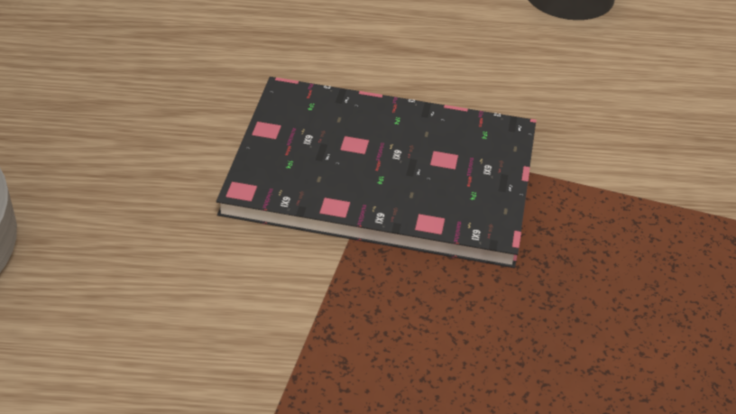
What's the camera depth reading for the book at pixel (x=383, y=171)? Round it. Answer: Approximately 64 centimetres
Is distance camera to the spot at (x=368, y=95) smaller than 110 centimetres? Answer: Yes
How far off is the spot at (x=326, y=165) from whoever took this picture? Round it. Answer: Approximately 64 centimetres
If you measured straight from the book at pixel (x=383, y=171) to the spot at (x=20, y=122) with a ruler, what would you get? Round it. Answer: Approximately 23 centimetres
camera to the spot at (x=487, y=216) distance pls
Round it. Answer: Approximately 62 centimetres
Pick the farther one: the spot at (x=20, y=122) or the spot at (x=720, y=413). Answer: The spot at (x=20, y=122)
Tell me how far into the scene the spot at (x=471, y=212) sits, measured from the camera. Round it. Answer: Approximately 62 centimetres
Determine the distance from the spot at (x=487, y=216) to the spot at (x=3, y=219). Round it. Answer: Approximately 26 centimetres
